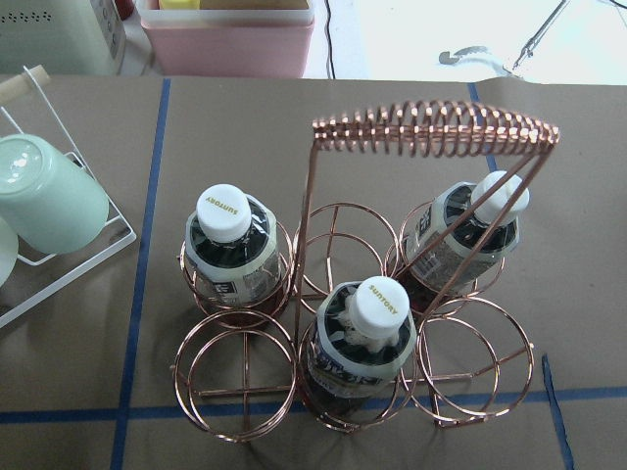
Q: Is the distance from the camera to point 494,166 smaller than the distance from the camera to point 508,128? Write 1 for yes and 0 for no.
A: 0
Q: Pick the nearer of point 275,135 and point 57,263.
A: Point 57,263.
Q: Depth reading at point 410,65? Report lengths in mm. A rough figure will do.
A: 766 millimeters.
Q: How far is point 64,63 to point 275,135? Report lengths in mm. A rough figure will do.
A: 315 millimeters.
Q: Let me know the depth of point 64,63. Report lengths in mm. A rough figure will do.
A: 610 millimeters.
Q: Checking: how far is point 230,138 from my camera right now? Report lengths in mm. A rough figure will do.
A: 548 millimeters.
